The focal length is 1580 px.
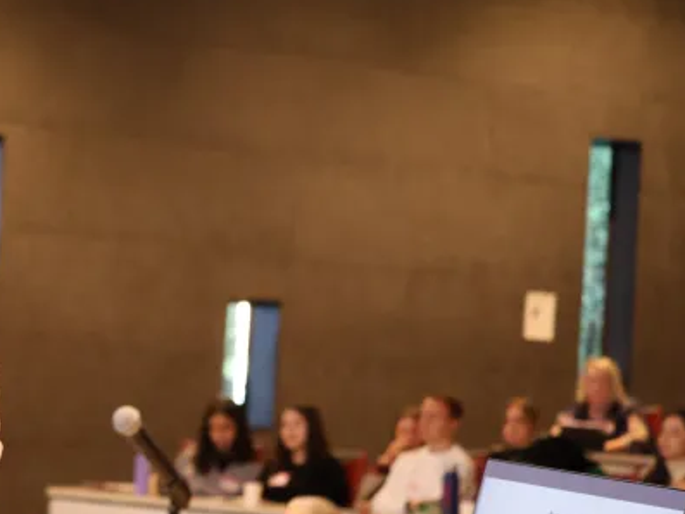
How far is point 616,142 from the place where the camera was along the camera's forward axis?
13.2 m

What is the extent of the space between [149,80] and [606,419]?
13.4 ft

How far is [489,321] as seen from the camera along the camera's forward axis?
495 inches

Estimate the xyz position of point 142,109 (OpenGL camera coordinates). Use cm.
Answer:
(-147, 108, -1157)

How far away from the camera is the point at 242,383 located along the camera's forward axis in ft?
38.9

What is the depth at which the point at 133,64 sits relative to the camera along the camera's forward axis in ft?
37.9

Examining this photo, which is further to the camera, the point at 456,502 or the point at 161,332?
the point at 161,332

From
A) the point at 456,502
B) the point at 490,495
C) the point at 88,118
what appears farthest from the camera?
the point at 88,118

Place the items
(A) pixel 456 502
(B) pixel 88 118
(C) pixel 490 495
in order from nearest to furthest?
(C) pixel 490 495 → (A) pixel 456 502 → (B) pixel 88 118

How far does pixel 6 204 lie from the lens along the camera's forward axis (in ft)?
36.3

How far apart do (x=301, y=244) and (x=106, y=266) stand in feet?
5.08

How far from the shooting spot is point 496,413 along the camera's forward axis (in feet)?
41.1

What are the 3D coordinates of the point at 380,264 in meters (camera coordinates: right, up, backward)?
(0.29, -0.06, -12.25)

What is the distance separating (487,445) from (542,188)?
2.10 metres

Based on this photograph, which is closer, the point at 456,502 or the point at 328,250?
the point at 456,502

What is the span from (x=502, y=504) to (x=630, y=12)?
11.7 metres

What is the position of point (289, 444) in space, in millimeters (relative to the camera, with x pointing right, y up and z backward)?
(-324, -1134, -9589)

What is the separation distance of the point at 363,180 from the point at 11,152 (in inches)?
108

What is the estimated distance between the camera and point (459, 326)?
12474 millimetres

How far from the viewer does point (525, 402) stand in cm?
1081

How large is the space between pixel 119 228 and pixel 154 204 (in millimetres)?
329

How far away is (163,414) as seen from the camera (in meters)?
11.4
